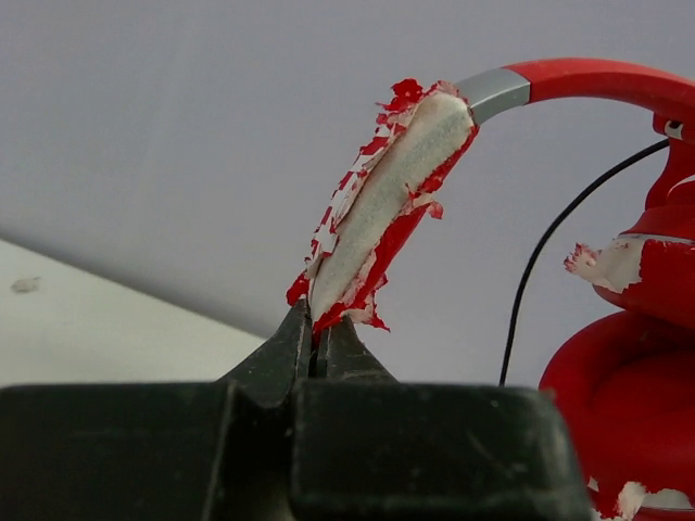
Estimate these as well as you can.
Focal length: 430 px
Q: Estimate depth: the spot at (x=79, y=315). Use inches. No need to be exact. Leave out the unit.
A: 21
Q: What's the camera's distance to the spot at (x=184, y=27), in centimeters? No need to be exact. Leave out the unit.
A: 37
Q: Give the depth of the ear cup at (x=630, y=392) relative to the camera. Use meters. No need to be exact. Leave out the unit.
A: 0.15
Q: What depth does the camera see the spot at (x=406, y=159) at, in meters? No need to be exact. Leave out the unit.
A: 0.10
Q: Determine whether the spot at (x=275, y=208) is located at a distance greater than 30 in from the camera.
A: No.
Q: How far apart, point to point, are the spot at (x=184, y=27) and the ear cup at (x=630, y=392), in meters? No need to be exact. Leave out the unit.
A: 0.42
